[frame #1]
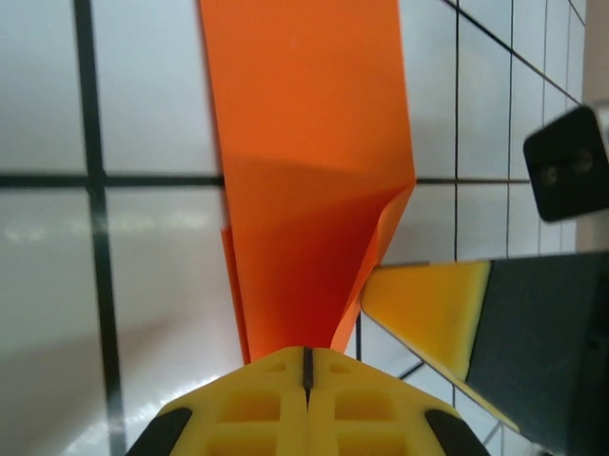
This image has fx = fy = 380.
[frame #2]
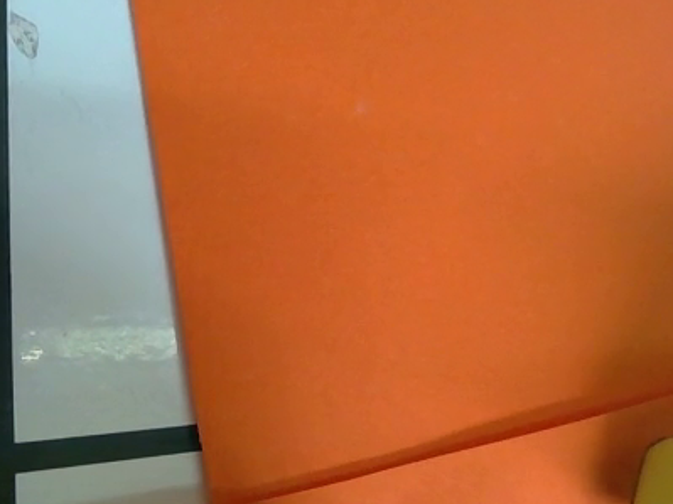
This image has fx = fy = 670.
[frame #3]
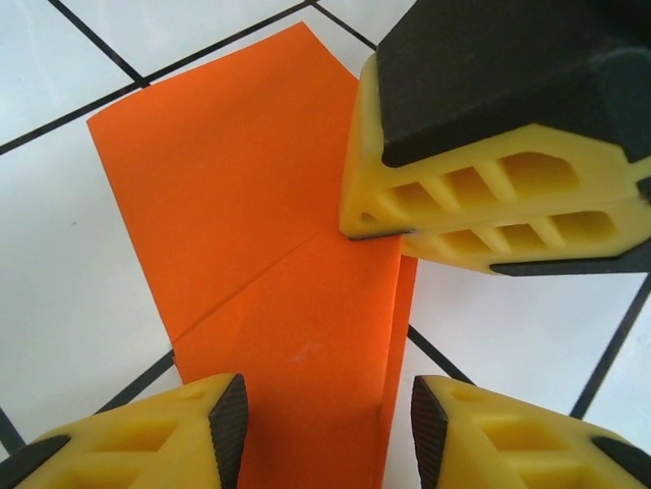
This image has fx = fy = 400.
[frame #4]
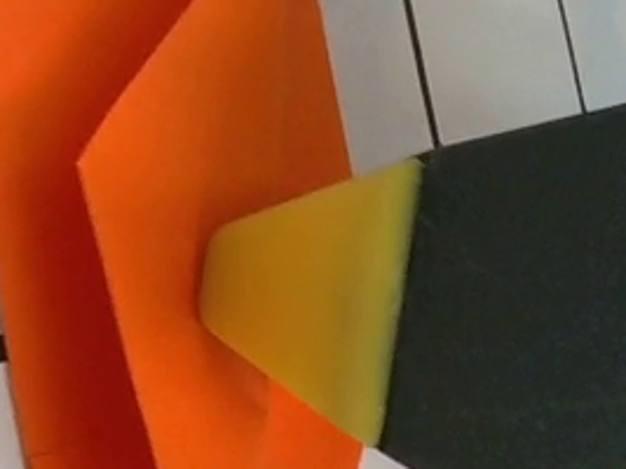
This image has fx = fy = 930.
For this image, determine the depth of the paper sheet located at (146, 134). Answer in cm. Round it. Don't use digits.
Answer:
Fourteen centimetres.
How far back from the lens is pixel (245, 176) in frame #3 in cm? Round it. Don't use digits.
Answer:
Fifteen centimetres.
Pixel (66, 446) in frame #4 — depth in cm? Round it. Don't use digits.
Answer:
Thirteen centimetres.
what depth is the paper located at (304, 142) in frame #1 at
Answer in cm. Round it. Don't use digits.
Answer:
Thirteen centimetres.
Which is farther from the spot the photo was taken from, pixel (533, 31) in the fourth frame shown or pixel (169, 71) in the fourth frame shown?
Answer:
Pixel (533, 31) in the fourth frame shown.
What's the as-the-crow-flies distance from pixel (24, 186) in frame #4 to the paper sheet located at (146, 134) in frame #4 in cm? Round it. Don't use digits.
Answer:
Two centimetres.
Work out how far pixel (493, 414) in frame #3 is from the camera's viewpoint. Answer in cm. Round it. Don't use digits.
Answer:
Seven centimetres.
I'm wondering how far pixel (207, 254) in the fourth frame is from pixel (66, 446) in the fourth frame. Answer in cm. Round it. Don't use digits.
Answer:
Four centimetres.
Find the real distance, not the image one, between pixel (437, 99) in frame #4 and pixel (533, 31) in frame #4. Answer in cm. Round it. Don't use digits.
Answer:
Seven centimetres.
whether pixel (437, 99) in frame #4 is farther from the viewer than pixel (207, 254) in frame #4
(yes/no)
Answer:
Yes.
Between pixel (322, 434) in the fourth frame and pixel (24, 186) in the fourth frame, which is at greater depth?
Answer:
Pixel (322, 434) in the fourth frame.
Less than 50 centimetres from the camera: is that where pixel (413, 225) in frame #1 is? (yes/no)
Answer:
Yes.
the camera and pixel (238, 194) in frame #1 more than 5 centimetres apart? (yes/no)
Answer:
Yes.
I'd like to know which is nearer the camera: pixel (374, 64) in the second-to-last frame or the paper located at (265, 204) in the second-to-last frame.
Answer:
Pixel (374, 64) in the second-to-last frame.
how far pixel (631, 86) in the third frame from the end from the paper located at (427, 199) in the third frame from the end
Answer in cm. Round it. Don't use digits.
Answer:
Seven centimetres.
